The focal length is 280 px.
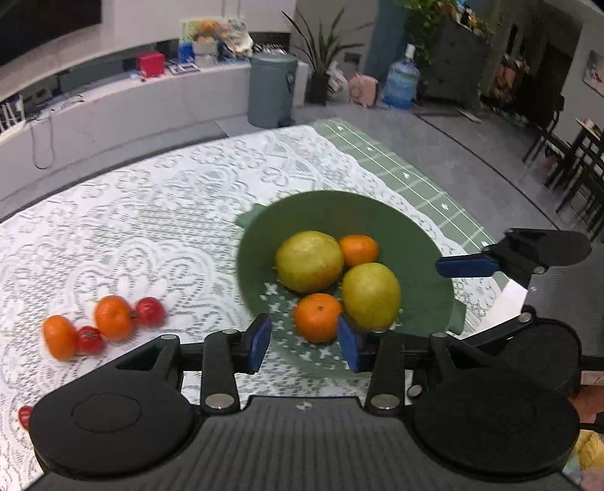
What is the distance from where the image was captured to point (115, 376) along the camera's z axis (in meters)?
0.060

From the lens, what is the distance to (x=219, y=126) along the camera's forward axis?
4.578ft

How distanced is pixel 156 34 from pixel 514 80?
193.72 inches

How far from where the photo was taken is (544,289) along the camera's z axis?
10.9 centimetres

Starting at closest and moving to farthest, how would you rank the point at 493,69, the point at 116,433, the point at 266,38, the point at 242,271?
the point at 116,433
the point at 242,271
the point at 266,38
the point at 493,69

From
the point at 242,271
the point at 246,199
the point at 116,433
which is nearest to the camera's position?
the point at 116,433

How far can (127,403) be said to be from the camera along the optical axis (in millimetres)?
51

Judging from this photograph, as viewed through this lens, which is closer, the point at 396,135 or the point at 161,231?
the point at 161,231

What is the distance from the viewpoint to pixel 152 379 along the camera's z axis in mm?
62

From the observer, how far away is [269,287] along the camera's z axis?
29.4 cm

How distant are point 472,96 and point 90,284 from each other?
3.692 meters

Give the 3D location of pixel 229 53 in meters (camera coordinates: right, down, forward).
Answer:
(-0.432, -1.158, 1.299)

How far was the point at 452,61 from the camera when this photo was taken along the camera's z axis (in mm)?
1966

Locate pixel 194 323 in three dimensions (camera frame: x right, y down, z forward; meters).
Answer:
(-0.109, 0.070, 0.261)

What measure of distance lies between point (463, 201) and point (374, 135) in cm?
67.0

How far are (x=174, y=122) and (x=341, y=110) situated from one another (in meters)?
1.100

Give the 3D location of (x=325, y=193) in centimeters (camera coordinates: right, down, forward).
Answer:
(2.3, -6.2, 29.1)

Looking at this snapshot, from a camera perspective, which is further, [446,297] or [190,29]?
[190,29]

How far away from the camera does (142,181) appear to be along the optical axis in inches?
15.35

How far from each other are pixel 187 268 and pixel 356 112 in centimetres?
185.5

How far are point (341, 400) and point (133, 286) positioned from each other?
292 mm

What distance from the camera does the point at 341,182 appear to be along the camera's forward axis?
1.470 ft

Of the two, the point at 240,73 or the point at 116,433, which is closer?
the point at 116,433
